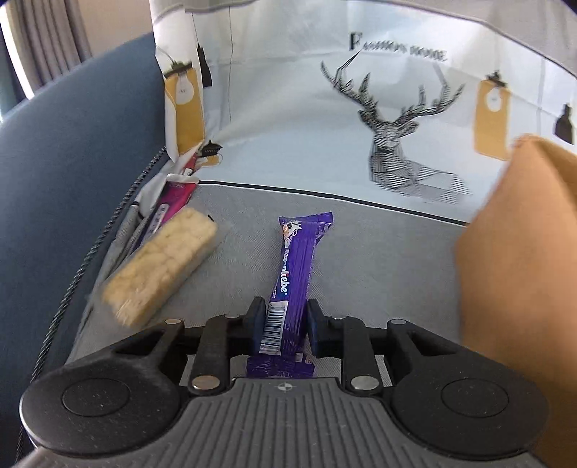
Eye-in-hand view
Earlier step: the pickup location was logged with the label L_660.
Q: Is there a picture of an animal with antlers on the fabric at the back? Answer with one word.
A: Yes
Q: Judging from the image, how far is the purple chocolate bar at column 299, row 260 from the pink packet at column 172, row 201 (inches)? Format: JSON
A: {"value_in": 7}
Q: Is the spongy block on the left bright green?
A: No, the spongy block on the left is beige, not bright green.
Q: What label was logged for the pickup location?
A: The pickup location was logged with the label L_660.
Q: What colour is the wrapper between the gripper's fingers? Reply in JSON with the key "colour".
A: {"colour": "purple"}
